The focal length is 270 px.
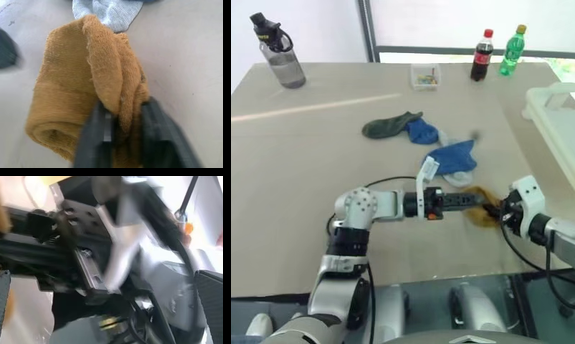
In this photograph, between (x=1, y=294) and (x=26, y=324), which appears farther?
(x=26, y=324)

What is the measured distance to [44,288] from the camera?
0.18m

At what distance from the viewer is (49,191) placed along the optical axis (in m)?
0.47

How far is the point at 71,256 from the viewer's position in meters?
0.17

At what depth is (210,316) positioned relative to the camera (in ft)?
0.31

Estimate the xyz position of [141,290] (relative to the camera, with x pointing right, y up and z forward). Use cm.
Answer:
(2.2, -2.3, 21.1)

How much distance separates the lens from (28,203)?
35.3 cm

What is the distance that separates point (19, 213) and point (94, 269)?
0.07m

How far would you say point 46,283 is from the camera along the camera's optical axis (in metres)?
0.18

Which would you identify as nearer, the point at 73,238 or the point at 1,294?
the point at 1,294

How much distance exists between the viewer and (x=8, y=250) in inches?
5.79

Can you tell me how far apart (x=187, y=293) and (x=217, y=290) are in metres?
0.15

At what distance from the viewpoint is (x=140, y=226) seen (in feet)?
0.58

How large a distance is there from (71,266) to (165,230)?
0.06 metres

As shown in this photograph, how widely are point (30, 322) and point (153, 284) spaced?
0.11 m

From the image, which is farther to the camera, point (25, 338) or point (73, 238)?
point (25, 338)

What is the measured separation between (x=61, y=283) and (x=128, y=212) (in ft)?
0.20

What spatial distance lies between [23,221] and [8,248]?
39 mm

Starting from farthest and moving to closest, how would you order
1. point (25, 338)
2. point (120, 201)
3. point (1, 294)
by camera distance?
point (25, 338) > point (120, 201) > point (1, 294)

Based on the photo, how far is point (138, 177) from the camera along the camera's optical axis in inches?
5.76

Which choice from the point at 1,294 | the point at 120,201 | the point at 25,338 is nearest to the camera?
the point at 1,294

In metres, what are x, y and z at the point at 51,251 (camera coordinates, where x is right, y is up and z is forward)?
(-0.037, 0.005, 0.167)

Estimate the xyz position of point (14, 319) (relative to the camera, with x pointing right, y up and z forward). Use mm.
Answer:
(-77, -47, 210)
